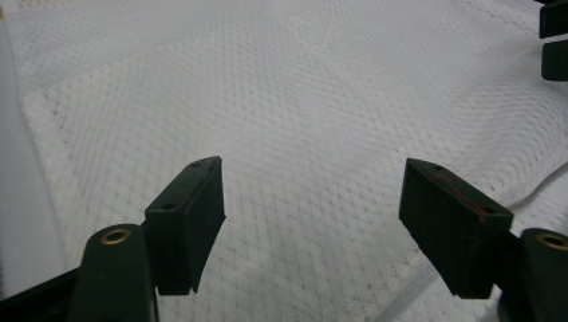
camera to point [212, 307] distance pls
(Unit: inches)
approx. 6.3 inches
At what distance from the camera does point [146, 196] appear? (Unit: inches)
approx. 7.6 inches
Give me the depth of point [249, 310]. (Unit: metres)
approx. 0.162 metres
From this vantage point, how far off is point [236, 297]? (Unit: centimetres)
approx. 16.5 centimetres
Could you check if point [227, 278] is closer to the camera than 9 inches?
yes
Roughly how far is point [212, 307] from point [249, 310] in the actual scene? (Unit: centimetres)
approx. 2.1 centimetres
